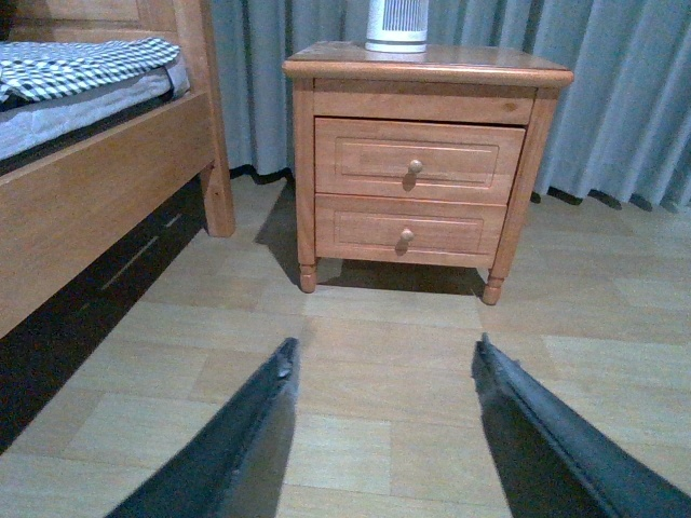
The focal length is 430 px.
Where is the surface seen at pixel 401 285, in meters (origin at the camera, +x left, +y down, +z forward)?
(-0.130, 0.047, 1.003)

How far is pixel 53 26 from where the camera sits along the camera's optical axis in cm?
86.6

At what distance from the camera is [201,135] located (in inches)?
36.79

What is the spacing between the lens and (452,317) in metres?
0.91

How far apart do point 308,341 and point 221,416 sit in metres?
0.77

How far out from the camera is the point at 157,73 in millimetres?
782

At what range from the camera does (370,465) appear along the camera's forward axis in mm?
616

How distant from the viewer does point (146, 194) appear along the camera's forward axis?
73.8cm

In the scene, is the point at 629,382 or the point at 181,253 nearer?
the point at 629,382

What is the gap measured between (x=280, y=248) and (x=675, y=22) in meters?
1.18

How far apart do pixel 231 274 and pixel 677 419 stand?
35.55 inches

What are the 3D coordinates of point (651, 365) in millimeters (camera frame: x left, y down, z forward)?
(-577, 188, 803)

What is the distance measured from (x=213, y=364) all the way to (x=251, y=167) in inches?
36.67

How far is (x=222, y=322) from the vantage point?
34.59 inches

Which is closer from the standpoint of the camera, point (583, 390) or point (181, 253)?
point (583, 390)

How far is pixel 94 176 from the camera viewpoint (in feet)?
2.01

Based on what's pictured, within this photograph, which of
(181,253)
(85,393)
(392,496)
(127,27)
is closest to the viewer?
(392,496)

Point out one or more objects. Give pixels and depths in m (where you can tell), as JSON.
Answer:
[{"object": "drawer", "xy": [367, 157], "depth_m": 0.800}, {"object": "nightstand", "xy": [429, 65]}]
